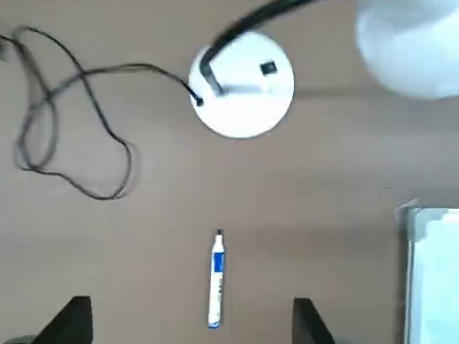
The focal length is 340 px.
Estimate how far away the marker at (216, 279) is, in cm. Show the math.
Real size ≈ 13.8 cm
Endpoints: (214, 328), (219, 230)
Size in pixels = √((219 - 214)² + (328 - 230)²) = 98 px
Distance from the camera = focal length · real size / size in pixels = 340 · 13.8 / 98 = 47.9 cm
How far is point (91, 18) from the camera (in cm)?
46.8
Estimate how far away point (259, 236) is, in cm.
47.3
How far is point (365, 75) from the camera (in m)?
0.456
